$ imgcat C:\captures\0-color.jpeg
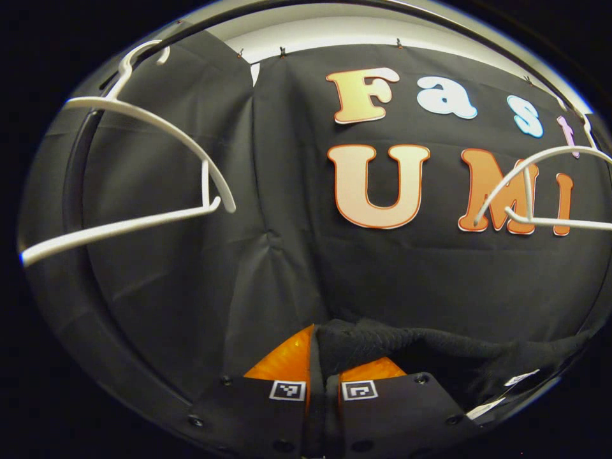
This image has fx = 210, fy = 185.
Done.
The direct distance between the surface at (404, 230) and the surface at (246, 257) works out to 20.4 inches.
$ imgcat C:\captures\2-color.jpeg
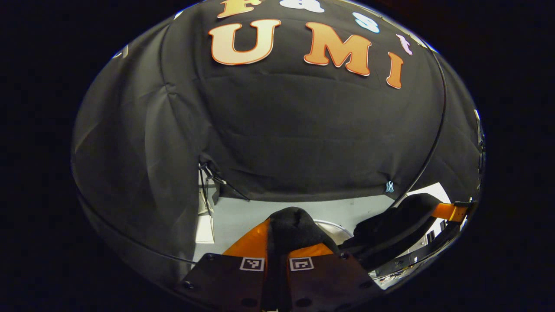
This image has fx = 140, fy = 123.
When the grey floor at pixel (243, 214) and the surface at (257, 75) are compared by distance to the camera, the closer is the surface at (257, 75).
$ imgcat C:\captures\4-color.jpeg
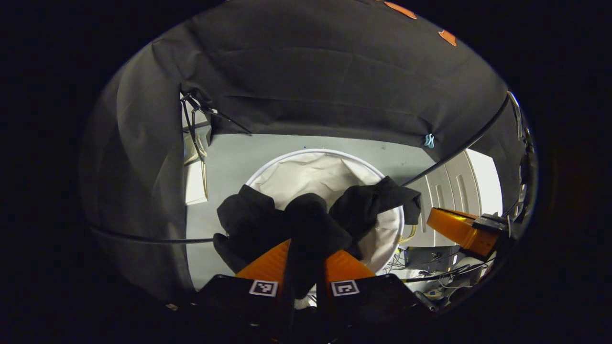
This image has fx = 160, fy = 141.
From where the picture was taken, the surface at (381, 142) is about 41.6 inches away.
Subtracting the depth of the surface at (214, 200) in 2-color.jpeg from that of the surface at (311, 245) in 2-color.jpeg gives -34.1 inches.
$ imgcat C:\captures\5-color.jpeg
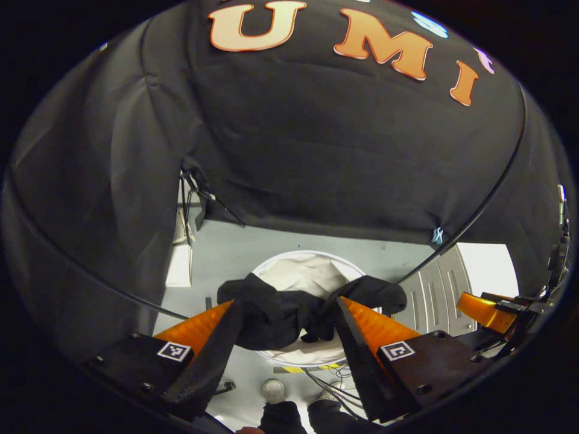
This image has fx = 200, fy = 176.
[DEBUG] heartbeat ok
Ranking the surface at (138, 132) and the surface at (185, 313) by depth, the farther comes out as the surface at (185, 313).
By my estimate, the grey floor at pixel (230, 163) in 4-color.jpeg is 30.6 inches from the camera.
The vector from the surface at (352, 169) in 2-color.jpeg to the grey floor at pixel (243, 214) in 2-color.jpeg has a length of 34.6 inches.
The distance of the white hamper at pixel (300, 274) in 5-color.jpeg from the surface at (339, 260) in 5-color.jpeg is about 6.2 inches.
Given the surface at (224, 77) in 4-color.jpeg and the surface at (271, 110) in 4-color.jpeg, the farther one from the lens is the surface at (271, 110) in 4-color.jpeg.
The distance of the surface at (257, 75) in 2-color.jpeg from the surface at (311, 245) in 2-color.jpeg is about 25.9 inches.
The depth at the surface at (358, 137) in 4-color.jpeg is 38.0 inches.
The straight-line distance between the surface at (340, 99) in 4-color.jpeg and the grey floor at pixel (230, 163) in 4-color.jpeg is 27.5 inches.
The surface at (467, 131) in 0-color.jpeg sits 17.7 inches from the camera.
